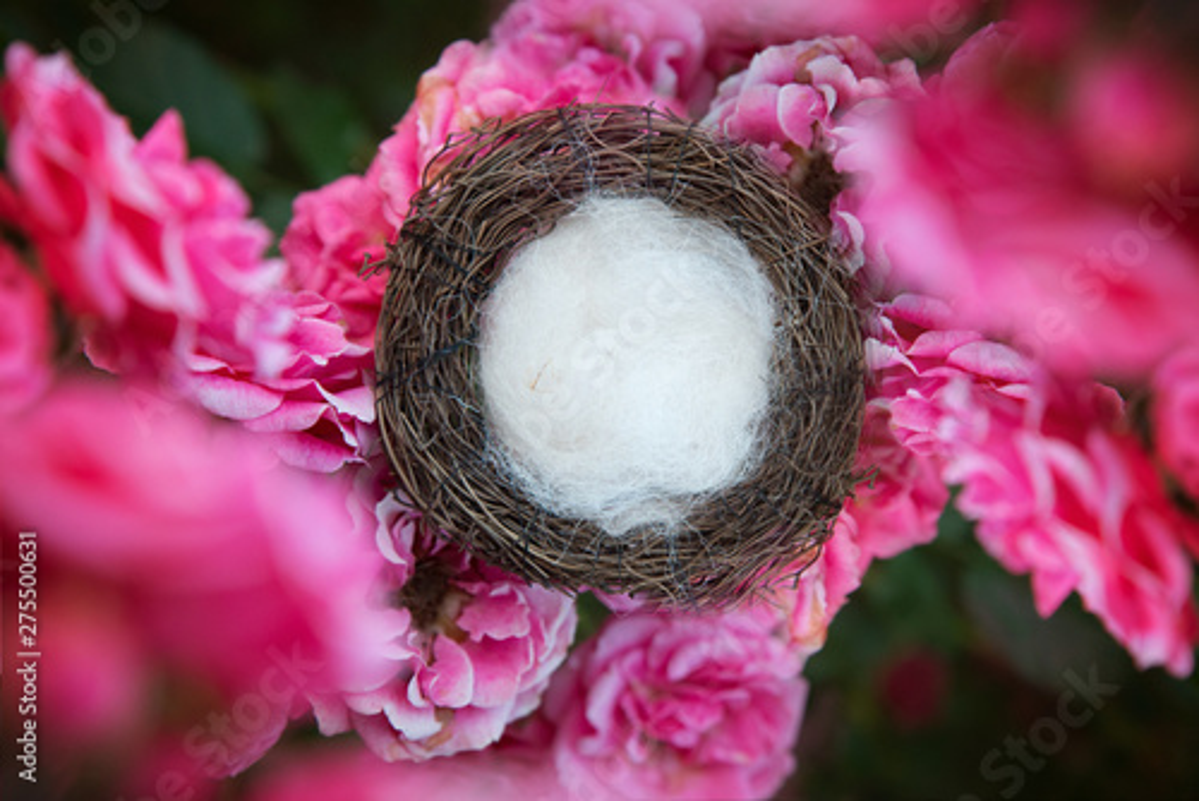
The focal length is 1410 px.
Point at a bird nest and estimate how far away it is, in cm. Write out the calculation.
Pixel: (444, 351)
Edge pixels: (430, 173), (814, 552)
Size in pixels = sqrt((814 - 430)^2 + (552 - 173)^2) = 540 px
Actual size: about 14.3 cm
Depth = focal length * actual size / size in pixels = 1410 * 14.3 / 540 = 37.3 cm
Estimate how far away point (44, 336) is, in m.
0.284
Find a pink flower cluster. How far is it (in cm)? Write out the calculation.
Pixel: (449, 648)
Edge pixels: (406, 759), (485, 564)
Size in pixels = sqrt((485 - 406)^2 + (759 - 564)^2) = 210 px
Actual size: about 5.8 cm
Depth = focal length * actual size / size in pixels = 1410 * 5.8 / 210 = 38.9 cm
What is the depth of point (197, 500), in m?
0.269
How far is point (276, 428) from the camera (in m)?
0.356
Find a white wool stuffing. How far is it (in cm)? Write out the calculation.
Pixel: (627, 363)
Edge pixels: (598, 524), (658, 200)
Size in pixels = sqrt((658 - 598)^2 + (524 - 200)^2) = 330 px
Actual size: about 8.7 cm
Depth = focal length * actual size / size in pixels = 1410 * 8.7 / 330 = 37.2 cm
